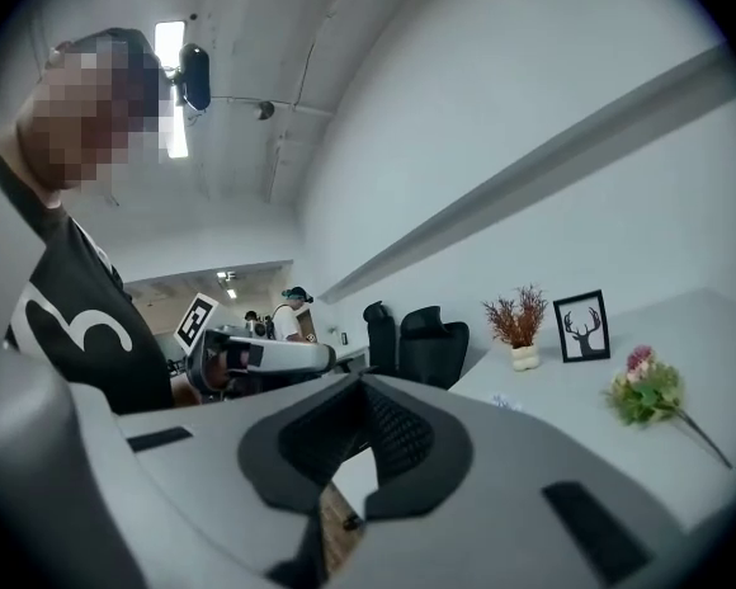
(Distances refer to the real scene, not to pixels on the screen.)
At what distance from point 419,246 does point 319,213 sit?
1357 millimetres

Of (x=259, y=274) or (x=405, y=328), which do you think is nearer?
(x=405, y=328)

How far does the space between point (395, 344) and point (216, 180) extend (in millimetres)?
2875

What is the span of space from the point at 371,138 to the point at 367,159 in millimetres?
155

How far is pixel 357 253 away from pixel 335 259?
40.2 centimetres

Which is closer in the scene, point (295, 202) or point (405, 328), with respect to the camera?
point (405, 328)

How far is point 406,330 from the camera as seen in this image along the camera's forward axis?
1165 mm

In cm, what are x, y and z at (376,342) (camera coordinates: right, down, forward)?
(7.1, 41.2, 163.9)

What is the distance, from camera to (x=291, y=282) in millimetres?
2796

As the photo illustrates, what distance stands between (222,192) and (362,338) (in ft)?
8.997

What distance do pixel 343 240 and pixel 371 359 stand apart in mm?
1123

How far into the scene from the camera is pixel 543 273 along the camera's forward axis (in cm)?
67.4

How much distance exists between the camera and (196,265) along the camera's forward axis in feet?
6.162

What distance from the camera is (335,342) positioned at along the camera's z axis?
255.7 cm

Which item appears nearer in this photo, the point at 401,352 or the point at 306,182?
the point at 401,352

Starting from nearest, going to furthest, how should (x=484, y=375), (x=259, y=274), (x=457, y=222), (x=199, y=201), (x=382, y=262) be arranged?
(x=484, y=375), (x=457, y=222), (x=382, y=262), (x=199, y=201), (x=259, y=274)

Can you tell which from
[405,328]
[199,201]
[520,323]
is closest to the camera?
[520,323]

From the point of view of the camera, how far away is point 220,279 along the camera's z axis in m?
3.929

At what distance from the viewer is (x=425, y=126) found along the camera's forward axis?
0.807m

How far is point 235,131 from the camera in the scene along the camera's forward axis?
4.386ft

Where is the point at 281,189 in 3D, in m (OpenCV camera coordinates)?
(-1.223, -1.460, 2.339)

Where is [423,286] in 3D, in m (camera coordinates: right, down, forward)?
(0.375, -0.054, 1.275)

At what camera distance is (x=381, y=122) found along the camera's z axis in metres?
1.035
